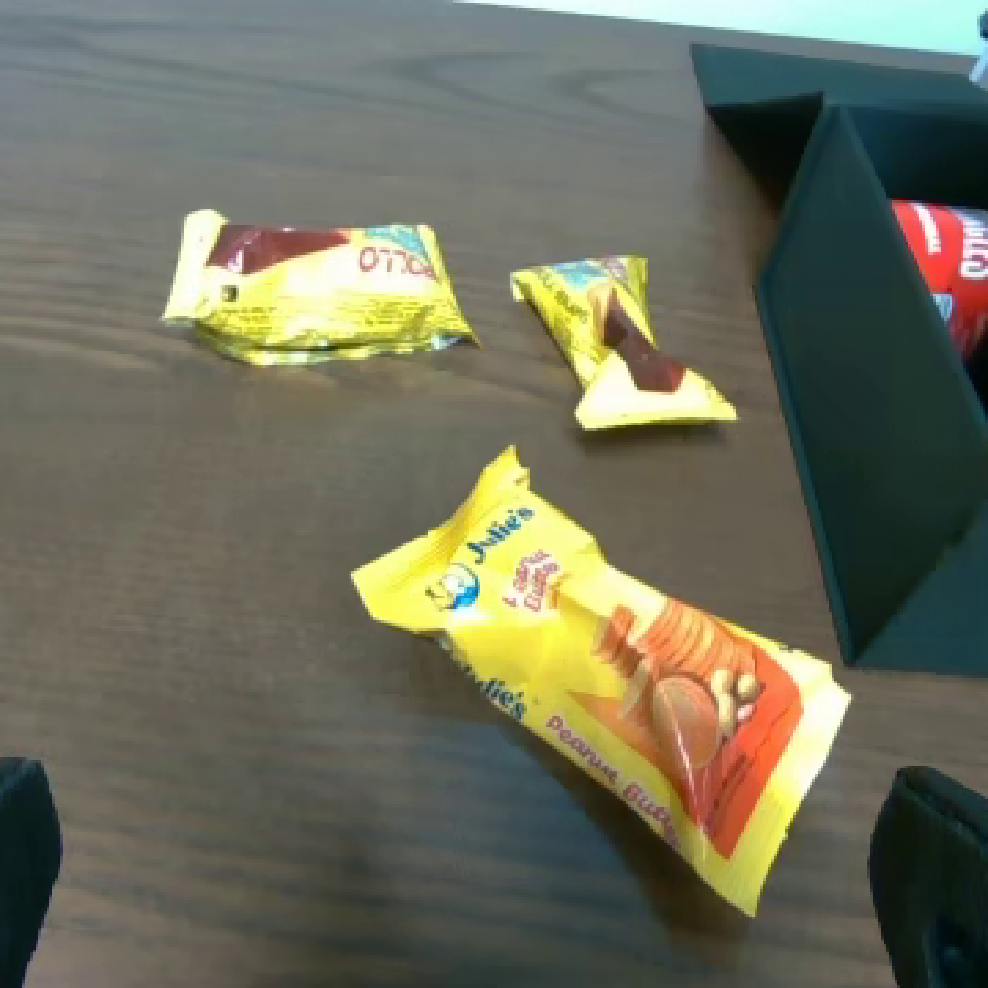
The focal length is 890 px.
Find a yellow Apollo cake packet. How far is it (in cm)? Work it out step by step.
Location: (292, 292)
Endpoints: (174, 282), (456, 303)
Apparent size = sqrt((456 - 174)^2 + (303 - 282)^2) = 283 px
True size ≈ 9.7 cm
Depth = focal length * true size / apparent size = 890 * 9.7 / 283 = 30.5 cm
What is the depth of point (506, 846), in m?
0.21
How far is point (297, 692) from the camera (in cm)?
23.5
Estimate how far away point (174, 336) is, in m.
0.32
